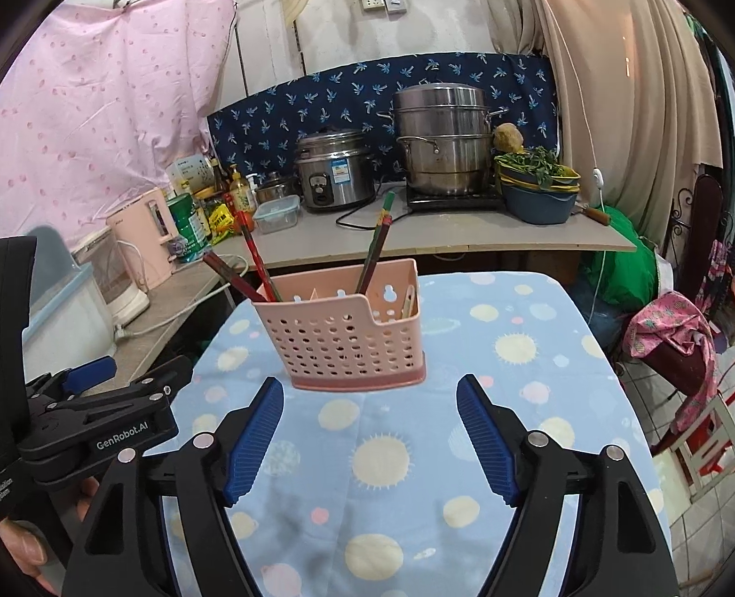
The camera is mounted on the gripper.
Input: depth of the pink perforated utensil holder at (350, 339)
In m, please. Number only.
Output: 0.319
Input: Is the blue spotted tablecloth at (428, 430) further back in the scene than the spot at (203, 424)?
Output: no
Input: Tell me the distance from the viewpoint to the spot at (221, 158). In m, please. Number only.
Output: 1.099
Input: How far away does the spot at (616, 355) sit from the point where this was shot? In m, please. Number only.
Output: 0.805
Input: So how far away from us is the spot at (412, 351) in this picture? In m, please. Number only.
Output: 0.330
Input: Distance of the spot at (478, 418) from the lens? In m, please. Number only.
Output: 0.090
Input: Let me know the depth of the spot at (442, 168). In m, please. Number only.
Output: 0.706
